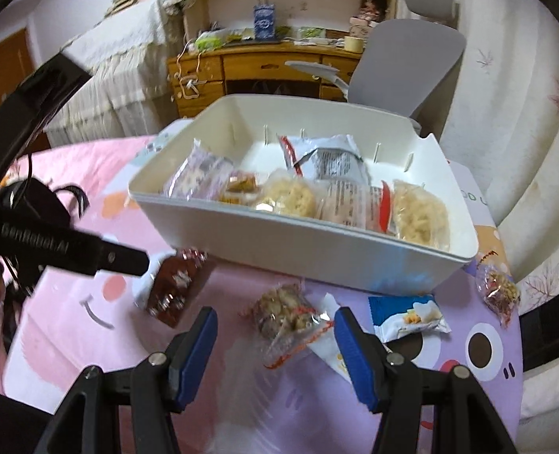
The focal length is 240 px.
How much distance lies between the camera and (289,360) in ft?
0.58

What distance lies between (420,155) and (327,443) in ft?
1.20

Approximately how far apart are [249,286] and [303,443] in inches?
5.99

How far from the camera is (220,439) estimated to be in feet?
0.43

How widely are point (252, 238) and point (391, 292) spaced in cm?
13.7

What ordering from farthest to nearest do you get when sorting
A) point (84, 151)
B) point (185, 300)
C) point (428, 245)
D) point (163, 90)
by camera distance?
point (163, 90) → point (84, 151) → point (185, 300) → point (428, 245)

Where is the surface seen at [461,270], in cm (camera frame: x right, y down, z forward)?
(22.2, 4.7, 22.9)

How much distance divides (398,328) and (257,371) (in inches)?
4.79

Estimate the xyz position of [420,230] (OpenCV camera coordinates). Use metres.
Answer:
(0.125, 0.000, 0.189)

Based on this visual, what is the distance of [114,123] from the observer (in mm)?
1237

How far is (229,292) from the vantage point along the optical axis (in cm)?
22.0

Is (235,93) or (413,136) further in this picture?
(235,93)

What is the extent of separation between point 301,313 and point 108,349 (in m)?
0.20

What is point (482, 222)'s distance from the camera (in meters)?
0.28

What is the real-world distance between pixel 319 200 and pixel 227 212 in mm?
105

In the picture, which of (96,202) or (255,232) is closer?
(255,232)

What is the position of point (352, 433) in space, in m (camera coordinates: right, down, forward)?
(0.060, 0.161, 0.132)

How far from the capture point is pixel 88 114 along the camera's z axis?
1169 millimetres

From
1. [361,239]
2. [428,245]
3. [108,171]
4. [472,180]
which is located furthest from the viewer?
[108,171]

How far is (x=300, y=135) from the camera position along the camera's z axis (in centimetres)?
36.4

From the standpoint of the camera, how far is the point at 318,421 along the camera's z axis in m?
0.14

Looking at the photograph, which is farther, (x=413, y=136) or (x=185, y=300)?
(x=413, y=136)

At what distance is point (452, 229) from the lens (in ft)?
0.62
